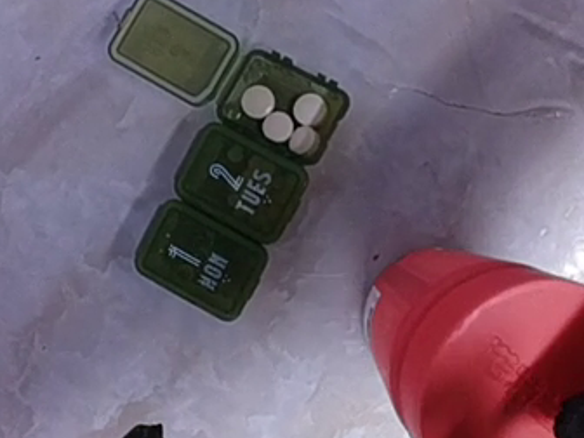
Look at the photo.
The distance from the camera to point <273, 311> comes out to 22.7 cm.
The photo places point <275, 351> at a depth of 22.7 cm.
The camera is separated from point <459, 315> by 11.9 cm.
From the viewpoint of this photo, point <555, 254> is 22.3 cm away.
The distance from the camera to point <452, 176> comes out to 22.5 cm.
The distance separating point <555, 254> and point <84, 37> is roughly 20.5 cm.
